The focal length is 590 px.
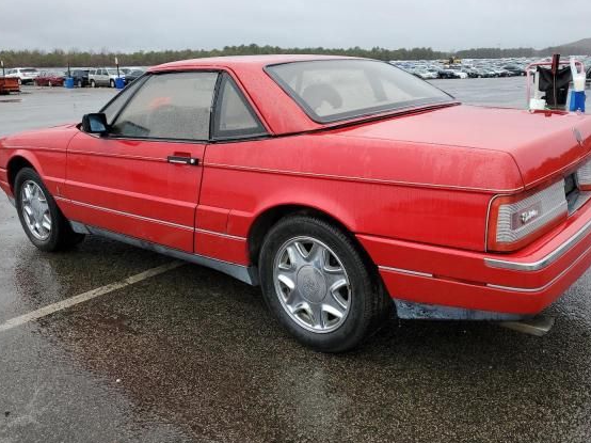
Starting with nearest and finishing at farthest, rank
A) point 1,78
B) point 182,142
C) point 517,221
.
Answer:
point 517,221 → point 182,142 → point 1,78

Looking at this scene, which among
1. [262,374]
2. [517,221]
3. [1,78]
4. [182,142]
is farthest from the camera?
[1,78]

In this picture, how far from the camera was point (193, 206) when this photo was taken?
353 cm

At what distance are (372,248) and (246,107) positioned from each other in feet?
3.79

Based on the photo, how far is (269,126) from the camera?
3.18m

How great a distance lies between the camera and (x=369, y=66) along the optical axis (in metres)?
4.10

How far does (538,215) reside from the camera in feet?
8.55

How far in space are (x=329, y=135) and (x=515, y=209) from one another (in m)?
1.01

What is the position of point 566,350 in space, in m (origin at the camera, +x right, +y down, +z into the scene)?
(1.44, 0.68, 3.08)

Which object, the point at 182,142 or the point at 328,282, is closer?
the point at 328,282

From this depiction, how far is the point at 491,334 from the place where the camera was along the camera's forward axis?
10.9 ft

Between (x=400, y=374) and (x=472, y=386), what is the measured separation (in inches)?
13.8

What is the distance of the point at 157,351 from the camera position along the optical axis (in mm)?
3292

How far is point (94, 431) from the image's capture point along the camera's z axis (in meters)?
2.59

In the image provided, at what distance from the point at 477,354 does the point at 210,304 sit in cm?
172

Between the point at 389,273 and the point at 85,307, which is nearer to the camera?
the point at 389,273

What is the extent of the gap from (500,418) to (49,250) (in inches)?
154

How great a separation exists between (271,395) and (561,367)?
4.79 feet

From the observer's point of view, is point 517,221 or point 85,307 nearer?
point 517,221

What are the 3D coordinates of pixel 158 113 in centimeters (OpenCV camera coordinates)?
(-90, -71, 390)

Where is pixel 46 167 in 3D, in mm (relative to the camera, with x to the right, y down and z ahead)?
(-1968, -431, 4705)

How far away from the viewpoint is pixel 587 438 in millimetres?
2372

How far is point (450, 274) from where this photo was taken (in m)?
2.56
